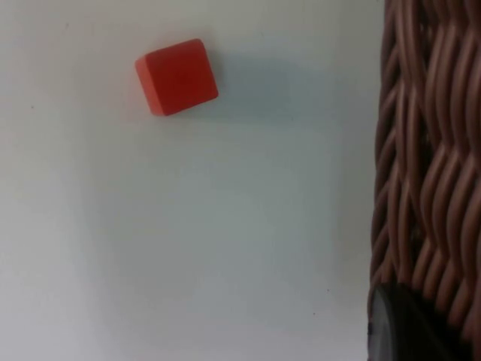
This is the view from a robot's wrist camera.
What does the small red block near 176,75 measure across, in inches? ~1.4 in
